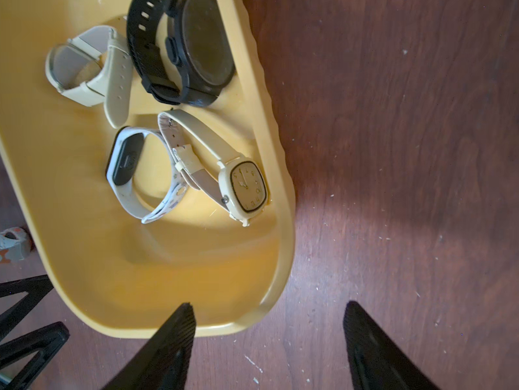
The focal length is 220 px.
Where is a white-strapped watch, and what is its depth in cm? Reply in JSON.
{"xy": [91, 84], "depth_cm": 14.5}
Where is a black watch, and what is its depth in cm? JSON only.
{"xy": [195, 42], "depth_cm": 11.9}
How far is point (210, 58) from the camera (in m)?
0.127
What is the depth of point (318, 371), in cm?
16.5
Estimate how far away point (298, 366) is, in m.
0.169
